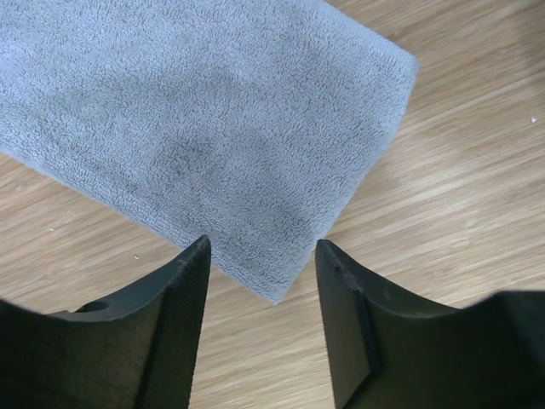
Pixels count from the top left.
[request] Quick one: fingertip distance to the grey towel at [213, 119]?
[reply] Right now, the grey towel at [213, 119] is 66 mm from the gripper tips.
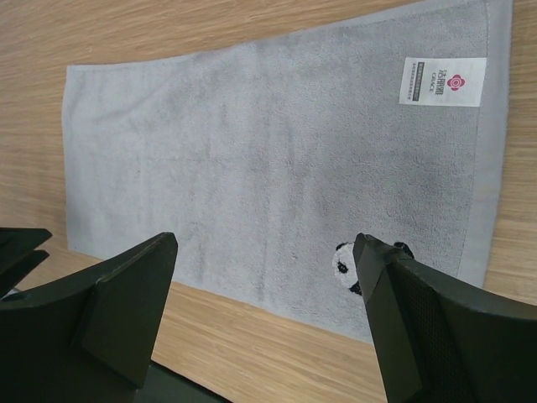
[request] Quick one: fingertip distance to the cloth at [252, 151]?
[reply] Right now, the cloth is 164 mm from the gripper tips.
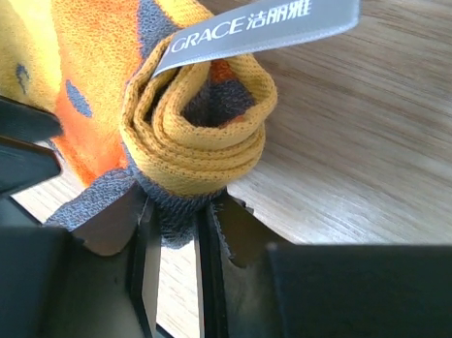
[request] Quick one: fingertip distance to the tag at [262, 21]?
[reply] Right now, the tag at [262, 21] is 83 mm from the gripper tips.
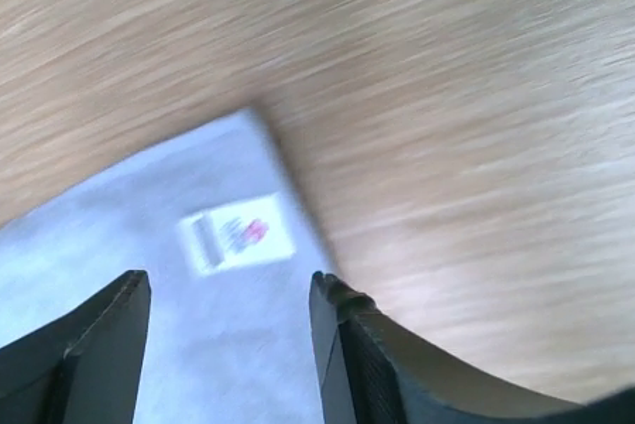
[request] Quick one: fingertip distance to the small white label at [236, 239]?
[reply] Right now, the small white label at [236, 239] is 113 mm from the gripper tips.
